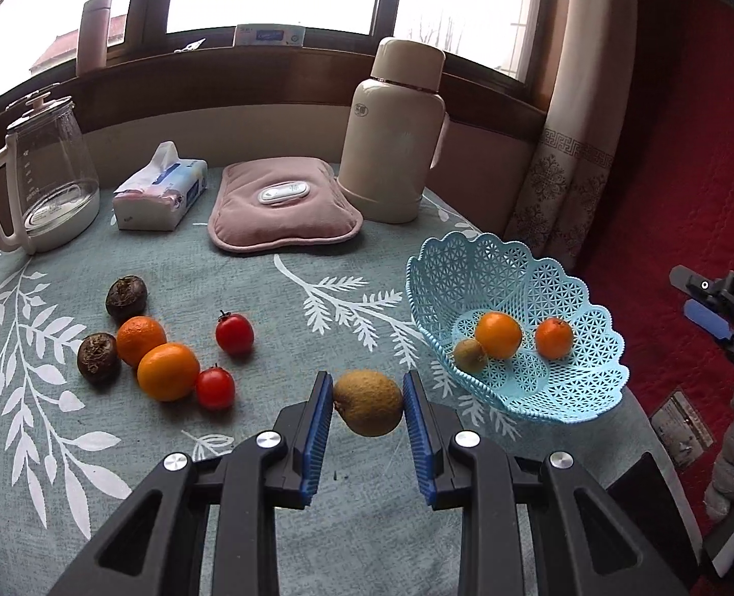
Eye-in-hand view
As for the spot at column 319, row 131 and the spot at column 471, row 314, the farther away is the spot at column 319, row 131.
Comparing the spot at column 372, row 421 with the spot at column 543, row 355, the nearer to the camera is the spot at column 372, row 421.
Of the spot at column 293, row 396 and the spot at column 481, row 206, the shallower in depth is the spot at column 293, row 396.
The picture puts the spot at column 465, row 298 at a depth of 303mm.
